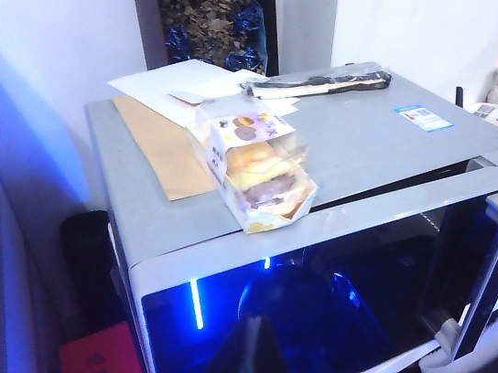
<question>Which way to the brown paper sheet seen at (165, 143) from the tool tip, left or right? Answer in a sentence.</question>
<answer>In the photo, the brown paper sheet seen at (165, 143) is found to the left of the gripper.</answer>
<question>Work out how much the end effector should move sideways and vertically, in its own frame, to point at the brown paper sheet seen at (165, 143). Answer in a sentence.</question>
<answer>Aligning the claw with the brown paper sheet seen at (165, 143) in the tool frame takes 0.129 m left and 0.121 m down.</answer>
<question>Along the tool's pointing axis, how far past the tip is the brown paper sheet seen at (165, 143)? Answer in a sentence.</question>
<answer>In the gripper's forward direction, the gap from the tips to the brown paper sheet seen at (165, 143) measures 0.320 m.</answer>
